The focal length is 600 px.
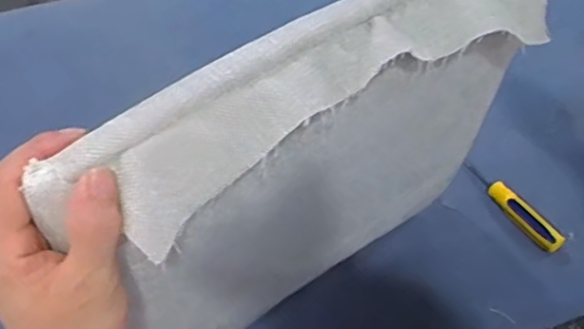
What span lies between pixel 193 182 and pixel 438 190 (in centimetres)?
42.7

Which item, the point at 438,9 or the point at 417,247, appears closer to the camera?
the point at 438,9

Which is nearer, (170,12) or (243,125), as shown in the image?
(243,125)

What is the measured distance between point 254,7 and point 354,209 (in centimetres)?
60.0

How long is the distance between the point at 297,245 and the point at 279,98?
20.4 cm

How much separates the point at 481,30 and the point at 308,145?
149mm

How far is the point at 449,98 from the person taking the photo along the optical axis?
52.7 centimetres

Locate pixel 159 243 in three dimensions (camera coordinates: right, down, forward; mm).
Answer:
(-72, 43, 325)

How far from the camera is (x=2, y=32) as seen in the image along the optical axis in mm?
972

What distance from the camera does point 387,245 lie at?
0.723m

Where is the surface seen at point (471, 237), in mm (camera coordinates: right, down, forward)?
(227, 92, 743)

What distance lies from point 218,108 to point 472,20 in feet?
0.658

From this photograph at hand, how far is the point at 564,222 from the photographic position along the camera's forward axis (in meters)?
0.768

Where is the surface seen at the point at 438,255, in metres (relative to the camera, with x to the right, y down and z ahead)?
(0.181, 0.112, 0.725)

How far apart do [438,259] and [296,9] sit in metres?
0.570

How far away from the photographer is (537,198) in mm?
790

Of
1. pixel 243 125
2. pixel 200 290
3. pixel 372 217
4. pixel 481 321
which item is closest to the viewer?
pixel 243 125

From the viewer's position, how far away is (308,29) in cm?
39.3

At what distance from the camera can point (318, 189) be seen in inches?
19.06

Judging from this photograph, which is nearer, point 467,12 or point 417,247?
point 467,12

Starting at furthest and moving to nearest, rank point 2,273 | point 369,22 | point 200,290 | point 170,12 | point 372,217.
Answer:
point 170,12
point 372,217
point 200,290
point 369,22
point 2,273

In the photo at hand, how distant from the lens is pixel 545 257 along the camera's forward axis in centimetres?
73.4

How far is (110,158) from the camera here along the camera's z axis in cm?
33.2
